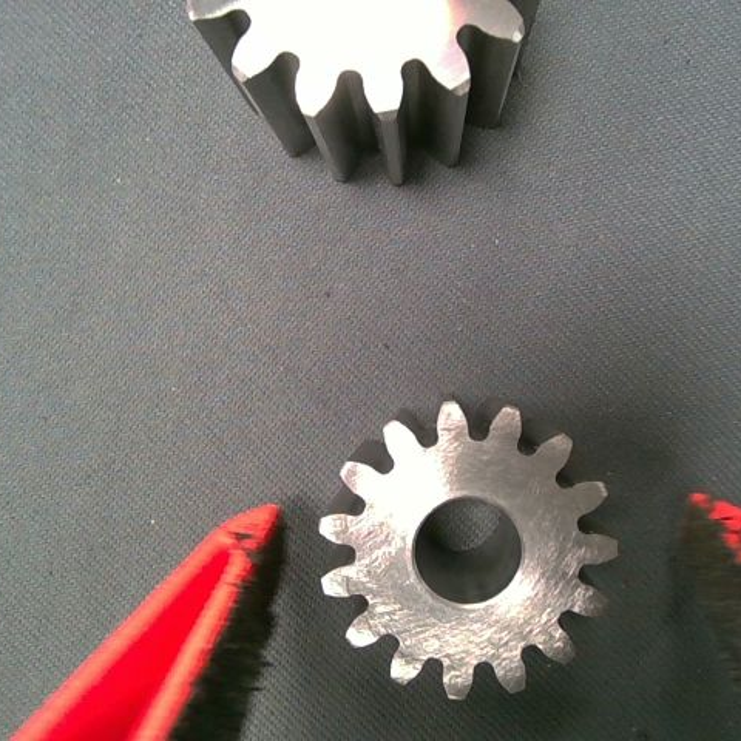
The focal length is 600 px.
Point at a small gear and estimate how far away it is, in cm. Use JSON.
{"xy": [466, 609], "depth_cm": 8.0}
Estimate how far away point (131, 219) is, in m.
0.099
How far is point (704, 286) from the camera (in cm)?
10.0
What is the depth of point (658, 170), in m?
0.099
